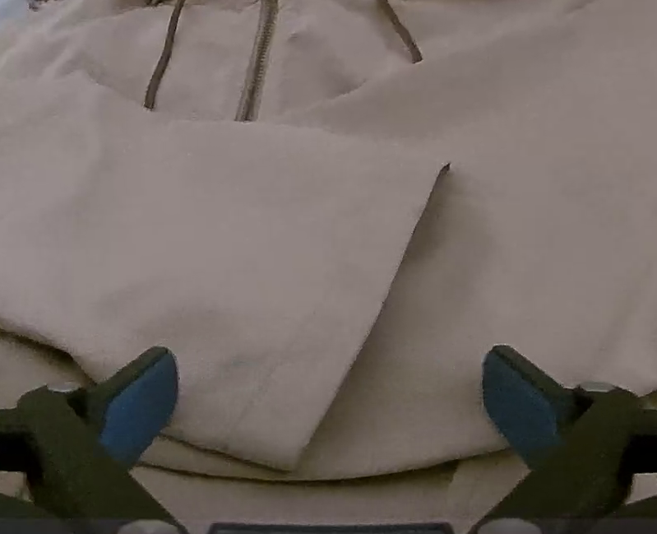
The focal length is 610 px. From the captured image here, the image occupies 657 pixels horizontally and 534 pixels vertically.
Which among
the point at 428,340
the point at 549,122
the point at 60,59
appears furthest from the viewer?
the point at 60,59

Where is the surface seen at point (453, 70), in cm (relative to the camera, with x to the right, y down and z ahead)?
(5.8, -9.1, 27.0)

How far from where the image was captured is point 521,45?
278 millimetres

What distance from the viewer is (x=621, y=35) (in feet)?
0.864

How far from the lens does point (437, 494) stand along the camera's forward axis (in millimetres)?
146

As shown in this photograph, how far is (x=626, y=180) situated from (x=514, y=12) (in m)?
0.147

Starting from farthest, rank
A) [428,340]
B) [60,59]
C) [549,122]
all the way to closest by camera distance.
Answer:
1. [60,59]
2. [549,122]
3. [428,340]

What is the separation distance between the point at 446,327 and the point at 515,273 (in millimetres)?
29

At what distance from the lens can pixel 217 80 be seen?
31.7cm

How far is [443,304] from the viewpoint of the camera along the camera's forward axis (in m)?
0.175

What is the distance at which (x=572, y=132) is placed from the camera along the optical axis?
9.00 inches

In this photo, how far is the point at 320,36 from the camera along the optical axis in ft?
1.022

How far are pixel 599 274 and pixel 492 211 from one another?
4.1 cm

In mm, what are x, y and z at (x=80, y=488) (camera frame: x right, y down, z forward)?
(-29, 27, 66)

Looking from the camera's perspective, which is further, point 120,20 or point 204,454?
point 120,20

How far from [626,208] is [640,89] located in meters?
0.081

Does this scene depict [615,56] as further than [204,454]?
Yes

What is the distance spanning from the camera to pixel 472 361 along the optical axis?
0.165 m

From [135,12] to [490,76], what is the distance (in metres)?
0.239

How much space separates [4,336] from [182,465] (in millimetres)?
74

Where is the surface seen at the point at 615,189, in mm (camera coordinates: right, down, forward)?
(102, -26, 200)

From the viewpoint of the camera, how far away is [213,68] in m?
0.322

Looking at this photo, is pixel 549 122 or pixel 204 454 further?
pixel 549 122
